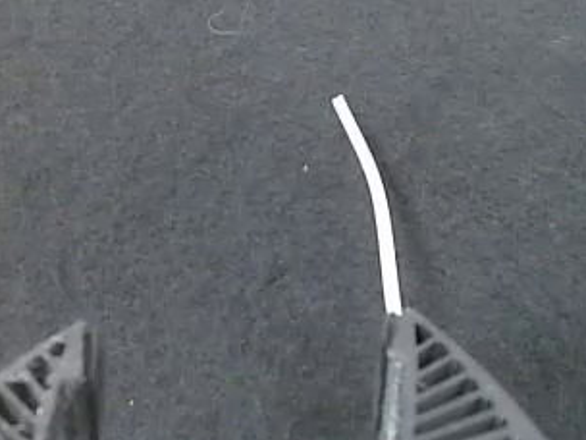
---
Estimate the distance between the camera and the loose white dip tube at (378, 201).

0.230 m

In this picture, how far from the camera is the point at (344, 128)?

0.245 m

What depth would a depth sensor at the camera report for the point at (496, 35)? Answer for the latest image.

0.266 m

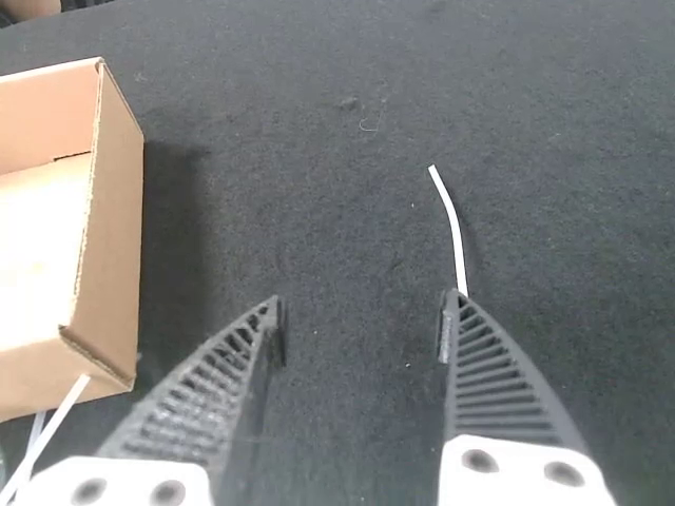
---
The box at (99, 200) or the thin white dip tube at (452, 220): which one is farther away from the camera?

the thin white dip tube

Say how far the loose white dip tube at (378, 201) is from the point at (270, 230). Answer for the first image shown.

0.029 m

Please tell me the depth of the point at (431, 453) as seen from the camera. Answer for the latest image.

0.169 m

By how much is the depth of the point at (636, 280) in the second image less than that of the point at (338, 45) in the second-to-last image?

0.066 m

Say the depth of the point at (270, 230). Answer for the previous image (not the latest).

0.225 m

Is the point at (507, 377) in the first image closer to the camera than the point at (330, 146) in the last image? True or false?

true

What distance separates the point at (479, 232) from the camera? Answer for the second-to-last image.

0.225 m

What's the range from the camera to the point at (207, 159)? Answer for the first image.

0.239 m

